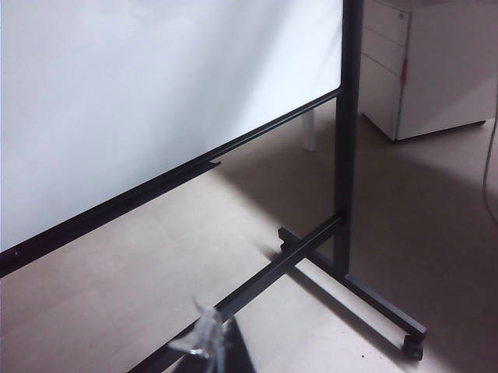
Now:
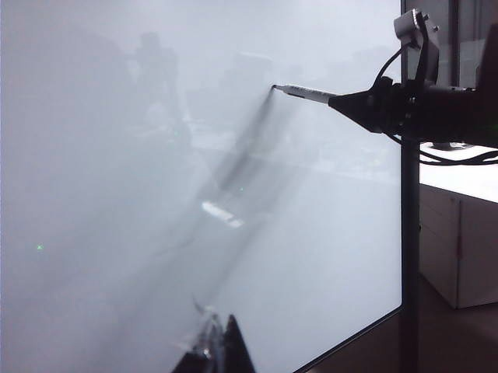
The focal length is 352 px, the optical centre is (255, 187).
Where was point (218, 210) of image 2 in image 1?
out of view
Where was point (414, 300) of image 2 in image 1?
[354, 77]
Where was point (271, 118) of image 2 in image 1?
out of view
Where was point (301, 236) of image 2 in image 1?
out of view
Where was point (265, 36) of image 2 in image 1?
out of view
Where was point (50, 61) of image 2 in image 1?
out of view
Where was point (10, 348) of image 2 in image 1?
out of view
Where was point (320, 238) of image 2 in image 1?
out of view
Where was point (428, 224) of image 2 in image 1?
[374, 55]
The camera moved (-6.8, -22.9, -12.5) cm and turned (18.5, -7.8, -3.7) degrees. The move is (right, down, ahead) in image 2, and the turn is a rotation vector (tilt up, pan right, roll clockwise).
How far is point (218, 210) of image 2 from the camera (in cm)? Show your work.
In image 1: out of view, so can't triangulate
Depth ≈ 50.6 cm
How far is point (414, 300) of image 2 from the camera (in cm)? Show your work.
In image 1: (354, 77)
Lens distortion: small
With the camera's turn undone = (354, 77) rotated by (-18.5, 7.8, 3.7) degrees = (406, 200)
Shift in y = 200 - 300 = -100 px
Pixels from centre = 200 - 187 = 13 px
Depth = (focal length × move down - pixels from centre × move ahead) / shift = (352 × (-22.9) - 13 × (-12.5)) / (-100) = (-8060.8 - (-162.5)) / (-100) = -7898.3 / (-100) = 79.0 cm
